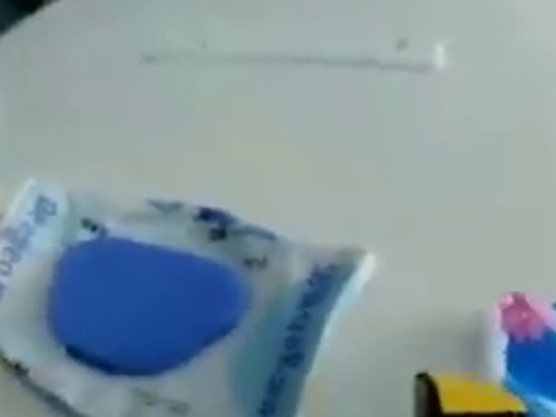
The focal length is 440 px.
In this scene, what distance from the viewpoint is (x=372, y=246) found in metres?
0.224

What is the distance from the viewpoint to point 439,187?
245 mm

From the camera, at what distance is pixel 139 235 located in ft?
0.776

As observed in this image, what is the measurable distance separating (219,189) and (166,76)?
180mm

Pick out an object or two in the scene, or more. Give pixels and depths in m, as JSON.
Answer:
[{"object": "blue-pad packet", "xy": [154, 311], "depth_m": 0.197}]

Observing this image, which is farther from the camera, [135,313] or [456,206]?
[456,206]

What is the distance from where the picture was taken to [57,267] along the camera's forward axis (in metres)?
0.224

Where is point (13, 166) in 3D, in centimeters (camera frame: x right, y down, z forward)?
(-22.3, -3.5, 32.9)

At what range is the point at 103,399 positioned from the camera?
0.169 meters

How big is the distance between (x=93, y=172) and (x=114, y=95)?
0.388 feet

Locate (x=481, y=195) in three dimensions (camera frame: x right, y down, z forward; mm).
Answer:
(117, -6, 236)

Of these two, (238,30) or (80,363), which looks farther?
(238,30)

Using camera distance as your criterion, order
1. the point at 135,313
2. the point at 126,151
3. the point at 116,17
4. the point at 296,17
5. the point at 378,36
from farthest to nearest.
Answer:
the point at 116,17
the point at 296,17
the point at 378,36
the point at 126,151
the point at 135,313

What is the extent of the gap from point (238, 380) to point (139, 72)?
34.4 centimetres

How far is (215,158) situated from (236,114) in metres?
0.052

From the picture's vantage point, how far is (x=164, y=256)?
220mm

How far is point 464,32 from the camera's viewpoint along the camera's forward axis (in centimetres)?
37.8

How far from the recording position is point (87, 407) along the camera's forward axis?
0.543 feet
